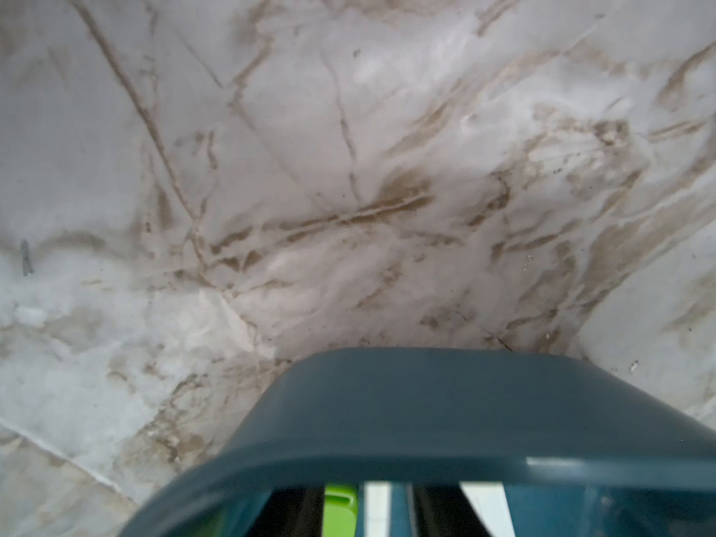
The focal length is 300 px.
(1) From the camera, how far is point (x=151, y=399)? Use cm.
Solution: 12.0
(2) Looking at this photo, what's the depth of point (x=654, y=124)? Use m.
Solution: 0.092
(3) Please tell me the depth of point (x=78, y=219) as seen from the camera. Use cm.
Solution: 10.7
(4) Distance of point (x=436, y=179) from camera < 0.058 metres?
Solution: No
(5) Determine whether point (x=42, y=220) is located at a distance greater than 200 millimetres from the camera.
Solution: No
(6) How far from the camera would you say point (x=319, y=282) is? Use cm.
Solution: 10.7
